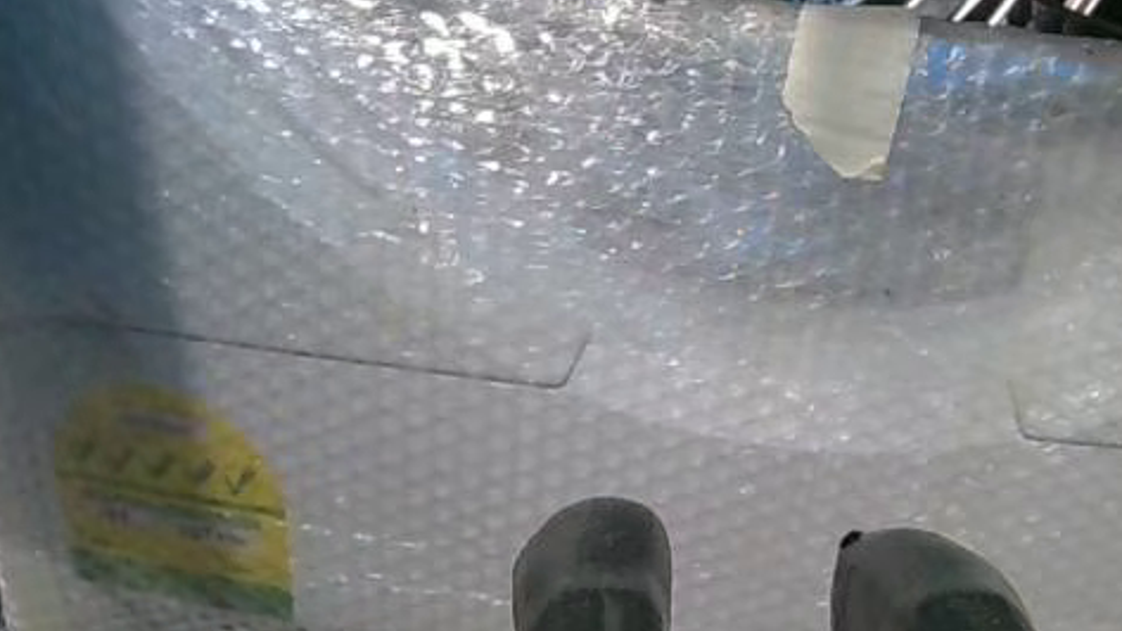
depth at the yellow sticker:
316 mm
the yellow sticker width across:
78 mm
